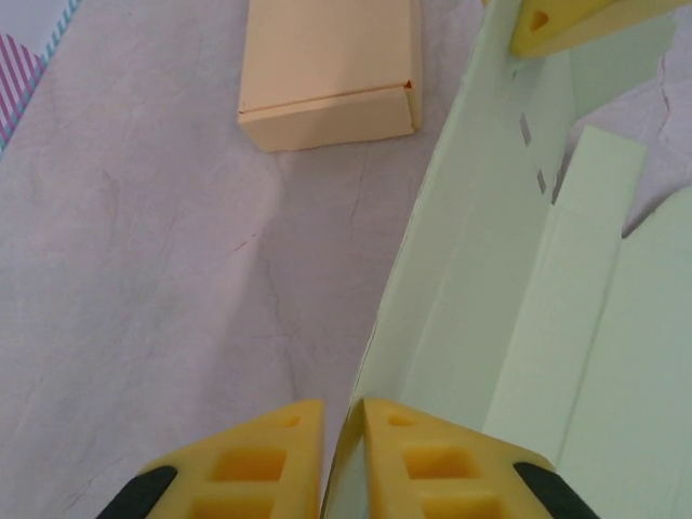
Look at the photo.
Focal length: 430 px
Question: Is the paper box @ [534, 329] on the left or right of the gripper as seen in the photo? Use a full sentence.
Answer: With the gripper as reference, the paper box @ [534, 329] sits to the right.

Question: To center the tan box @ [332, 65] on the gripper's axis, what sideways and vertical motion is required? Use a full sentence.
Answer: The planar move that aligns the end effector with the tan box @ [332, 65] is 0.2 inches left and 2.6 inches up.

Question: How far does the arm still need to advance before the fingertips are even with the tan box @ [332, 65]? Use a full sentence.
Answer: Only counting the approach direction, the tan box @ [332, 65] is forward of the fingertip plane by 7.6 inches.

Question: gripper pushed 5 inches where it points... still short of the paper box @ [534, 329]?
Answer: Nope.

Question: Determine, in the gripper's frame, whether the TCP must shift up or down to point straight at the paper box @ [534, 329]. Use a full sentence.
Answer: To aim directly at the paper box @ [534, 329], the end effector must shift, in its own frame, down.

